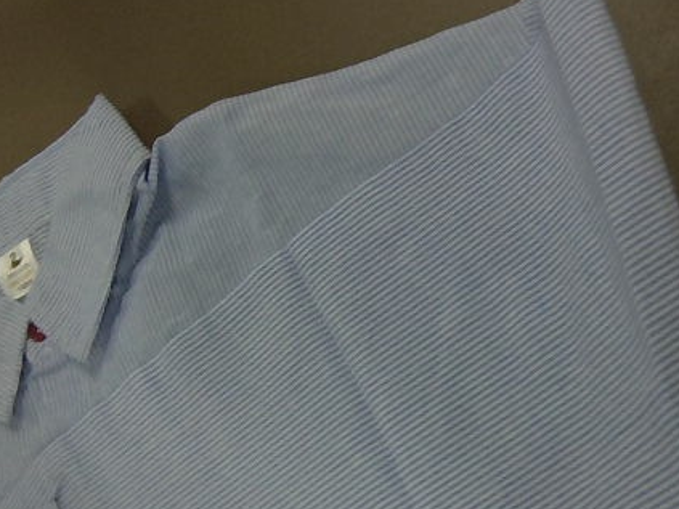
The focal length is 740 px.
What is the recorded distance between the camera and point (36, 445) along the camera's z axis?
0.363 metres

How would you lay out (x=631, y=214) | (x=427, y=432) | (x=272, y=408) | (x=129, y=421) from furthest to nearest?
(x=129, y=421) → (x=272, y=408) → (x=427, y=432) → (x=631, y=214)

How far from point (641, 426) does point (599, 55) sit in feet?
0.411

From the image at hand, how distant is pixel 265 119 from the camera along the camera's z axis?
33.0 centimetres

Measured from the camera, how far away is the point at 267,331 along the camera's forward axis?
1.037ft

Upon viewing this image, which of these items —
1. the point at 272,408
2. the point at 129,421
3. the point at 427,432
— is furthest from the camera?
the point at 129,421

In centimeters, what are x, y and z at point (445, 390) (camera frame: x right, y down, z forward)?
(4.0, 5.2, 27.8)

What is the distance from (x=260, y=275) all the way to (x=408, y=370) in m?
0.079

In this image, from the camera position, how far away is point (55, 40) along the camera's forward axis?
398 mm

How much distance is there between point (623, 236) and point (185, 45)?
227 millimetres

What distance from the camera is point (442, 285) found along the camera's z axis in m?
0.285

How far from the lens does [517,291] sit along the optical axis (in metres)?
0.270

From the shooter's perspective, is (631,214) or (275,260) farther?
(275,260)

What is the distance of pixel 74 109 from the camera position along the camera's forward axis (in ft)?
1.267

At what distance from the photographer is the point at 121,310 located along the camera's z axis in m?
0.352

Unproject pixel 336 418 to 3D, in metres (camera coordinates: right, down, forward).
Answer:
(-0.001, 0.066, 0.296)

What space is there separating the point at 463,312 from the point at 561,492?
7.4cm

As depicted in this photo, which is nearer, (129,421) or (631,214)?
(631,214)

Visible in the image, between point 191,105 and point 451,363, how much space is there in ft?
0.572

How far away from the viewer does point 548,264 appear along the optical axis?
0.265 meters

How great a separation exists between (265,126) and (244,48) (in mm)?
43

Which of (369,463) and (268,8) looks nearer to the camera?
(369,463)

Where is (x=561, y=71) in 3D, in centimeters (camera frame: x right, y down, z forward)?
(7.9, -6.5, 26.2)
